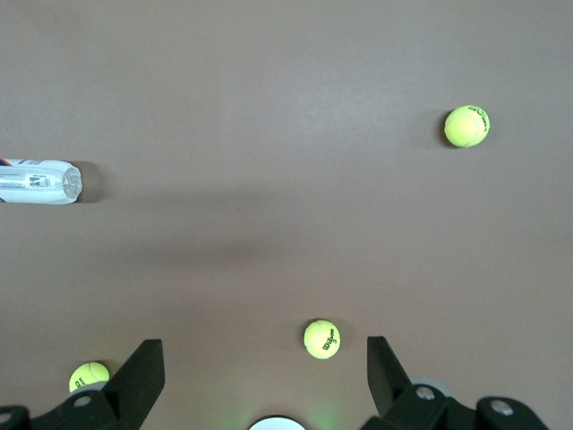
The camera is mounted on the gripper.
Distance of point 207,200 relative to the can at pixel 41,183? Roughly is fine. Approximately 0.26 m.
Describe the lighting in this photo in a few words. Dim and soft, with faint shadows.
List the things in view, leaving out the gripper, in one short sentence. There are tennis balls, a partly visible plastic bottle and a white rounded object at the bottom edge, on a plain grey-brown surface.
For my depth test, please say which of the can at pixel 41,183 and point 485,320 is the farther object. Looks like point 485,320.
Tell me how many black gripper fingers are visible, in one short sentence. There are two black gripper fingers visible.
